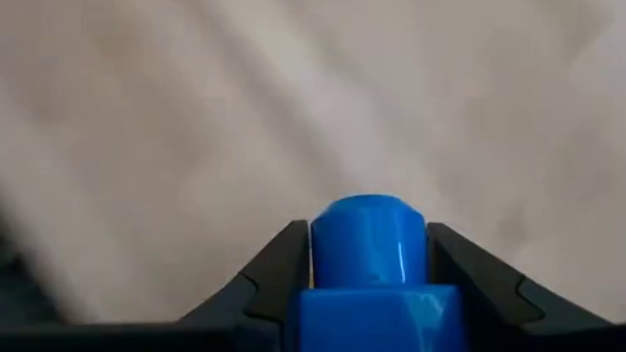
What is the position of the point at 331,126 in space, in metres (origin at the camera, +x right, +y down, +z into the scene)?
(0.013, -0.034, 0.287)

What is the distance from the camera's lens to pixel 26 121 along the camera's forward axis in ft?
0.90

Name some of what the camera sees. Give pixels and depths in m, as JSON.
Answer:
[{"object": "blue brick", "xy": [367, 271], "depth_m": 0.081}]

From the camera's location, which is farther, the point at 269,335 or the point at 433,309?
the point at 433,309

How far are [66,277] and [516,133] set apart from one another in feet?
1.04

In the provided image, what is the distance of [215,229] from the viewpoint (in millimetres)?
275

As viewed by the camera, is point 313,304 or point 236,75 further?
point 236,75

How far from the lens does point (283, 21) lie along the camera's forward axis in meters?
0.29

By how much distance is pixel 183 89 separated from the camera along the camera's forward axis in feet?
0.93

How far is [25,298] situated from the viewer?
261mm

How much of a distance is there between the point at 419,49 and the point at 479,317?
26.1 cm

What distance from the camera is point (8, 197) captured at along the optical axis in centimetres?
27.0

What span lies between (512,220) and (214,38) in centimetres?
24.5

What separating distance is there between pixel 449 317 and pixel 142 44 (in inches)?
11.00

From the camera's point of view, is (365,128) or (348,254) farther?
(365,128)

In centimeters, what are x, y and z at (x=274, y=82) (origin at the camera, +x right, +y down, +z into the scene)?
(-2.6, -6.5, 28.7)

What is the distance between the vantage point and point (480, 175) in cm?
28.9

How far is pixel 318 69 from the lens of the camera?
0.952ft
